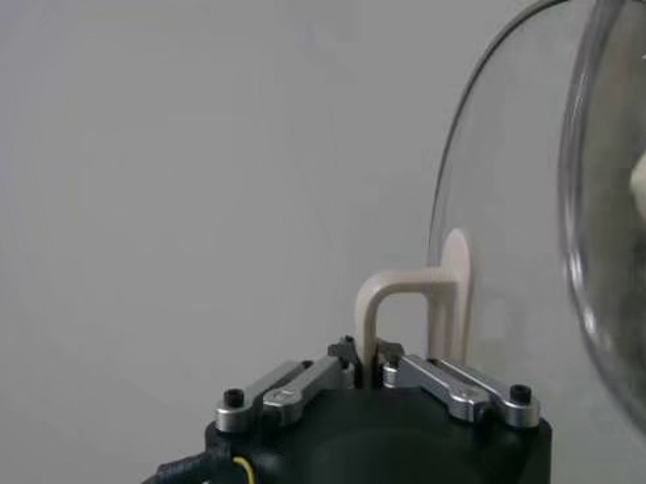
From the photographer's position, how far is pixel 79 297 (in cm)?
59.0

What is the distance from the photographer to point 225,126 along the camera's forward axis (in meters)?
0.541

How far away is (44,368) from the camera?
1.991 feet

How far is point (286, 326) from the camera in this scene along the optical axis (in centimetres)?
55.3

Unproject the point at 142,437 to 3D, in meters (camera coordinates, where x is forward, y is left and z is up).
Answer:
(0.596, 0.246, -0.267)

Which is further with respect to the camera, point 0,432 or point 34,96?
point 0,432

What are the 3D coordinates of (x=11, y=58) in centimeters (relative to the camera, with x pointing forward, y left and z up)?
(57.4, 40.3, 23.7)

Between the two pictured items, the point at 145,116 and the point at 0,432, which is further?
the point at 0,432

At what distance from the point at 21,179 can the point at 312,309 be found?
0.424 m

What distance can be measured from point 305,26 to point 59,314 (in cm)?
49.5

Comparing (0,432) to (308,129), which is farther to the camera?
(0,432)

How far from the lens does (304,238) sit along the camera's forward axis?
1.767 feet

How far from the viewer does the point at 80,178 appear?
574mm

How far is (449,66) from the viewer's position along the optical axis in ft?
1.628

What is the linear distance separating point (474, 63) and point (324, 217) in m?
0.250

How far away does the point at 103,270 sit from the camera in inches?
22.88

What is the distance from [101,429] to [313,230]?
0.406 meters
